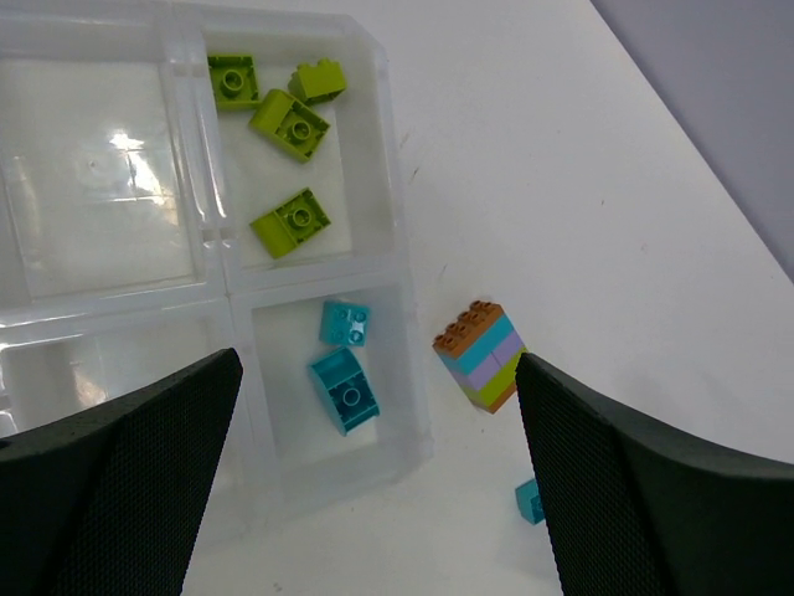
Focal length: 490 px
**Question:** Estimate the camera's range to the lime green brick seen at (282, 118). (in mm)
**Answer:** 341

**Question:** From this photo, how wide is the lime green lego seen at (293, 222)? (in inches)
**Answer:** 1.2

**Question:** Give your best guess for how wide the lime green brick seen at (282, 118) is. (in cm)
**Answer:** 4.9

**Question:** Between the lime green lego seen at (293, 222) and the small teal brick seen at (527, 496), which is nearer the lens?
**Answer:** lime green lego

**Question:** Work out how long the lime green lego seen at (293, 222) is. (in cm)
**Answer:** 5.0

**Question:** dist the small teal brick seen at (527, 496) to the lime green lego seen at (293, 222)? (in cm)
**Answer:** 35.2

